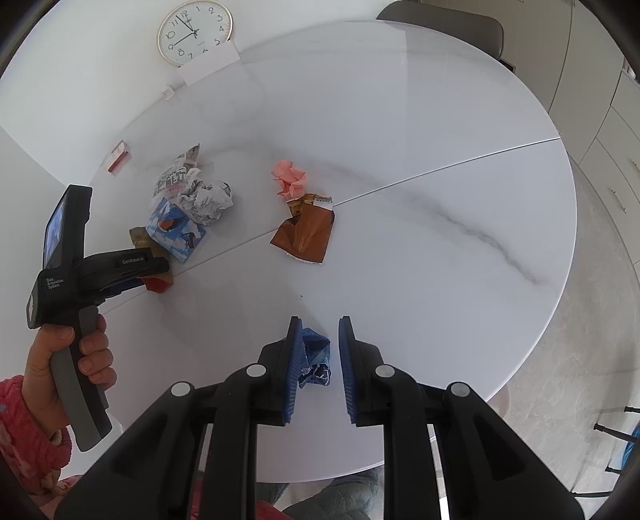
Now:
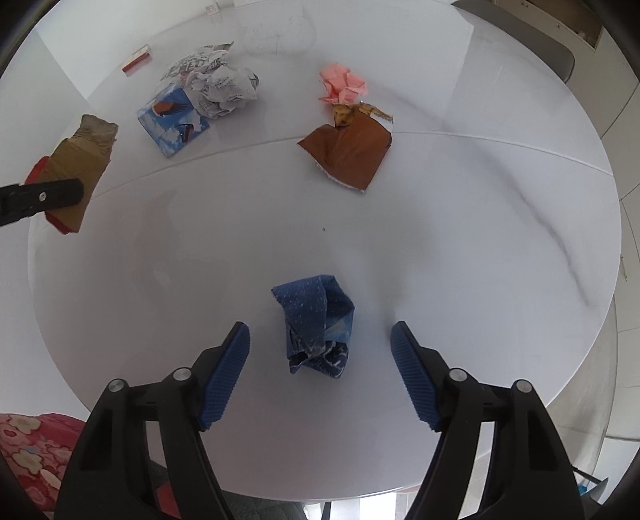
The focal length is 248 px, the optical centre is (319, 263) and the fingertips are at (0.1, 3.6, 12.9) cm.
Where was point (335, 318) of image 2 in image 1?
[318, 350]
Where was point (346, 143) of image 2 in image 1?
[301, 232]
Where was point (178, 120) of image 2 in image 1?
[181, 231]
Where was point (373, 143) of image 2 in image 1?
[320, 224]
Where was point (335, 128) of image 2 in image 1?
[292, 221]
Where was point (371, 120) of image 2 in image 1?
[315, 207]
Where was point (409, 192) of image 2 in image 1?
[353, 252]
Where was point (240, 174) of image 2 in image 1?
[239, 268]
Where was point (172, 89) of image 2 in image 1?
[168, 207]
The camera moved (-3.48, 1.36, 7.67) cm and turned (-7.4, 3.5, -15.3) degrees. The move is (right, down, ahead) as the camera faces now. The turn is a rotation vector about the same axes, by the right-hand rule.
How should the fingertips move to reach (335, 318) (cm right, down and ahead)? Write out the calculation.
Same point in image 1: (318, 350)
Lens distortion: small
Without the rotation = (318, 350) rotated by (7.4, -3.5, 15.3) degrees = (285, 311)
Shift in x = 285 − 335 = -50 px
Pixels from centre = 285 − 319 = -34 px
Depth = (focal length × move right − pixels from centre × move ahead) / shift = (248 × (-3.48) − (-34) × 7.67) / (-50) = (-863.04 − (-260.78)) / (-50) = -602.26 / (-50) = 12.0 cm
Right of the camera = (x − centre x) × depth / focal length = (335 − 319) × 12.0 / 248 = 0.8 cm
Down from the camera = (y − centre y) × depth / focal length = (318 − 263) × 12.0 / 248 = 2.7 cm
From the fingertips = (right, down, depth) − fingertips = (0.8, 2.7, 12.0) − (0.1, 3.6, 12.9) = (0.7, -0.9, -0.9) cm
Would closing now pinch that exact spot? maybe
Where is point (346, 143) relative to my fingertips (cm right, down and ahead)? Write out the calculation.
Same point in image 1: (301, 232)
Lens distortion: too large to triangulate
Estimated depth ≈ 14.4 cm
Right of the camera ≈ 1.7 cm
Down from the camera ≈ -7.7 cm
From the fingertips = (right, down, depth) − fingertips = (1.7, -7.7, 14.4) − (0.1, 3.6, 12.9) = (1.6, -11.3, 1.5) cm
Would closing now pinch that exact spot? no
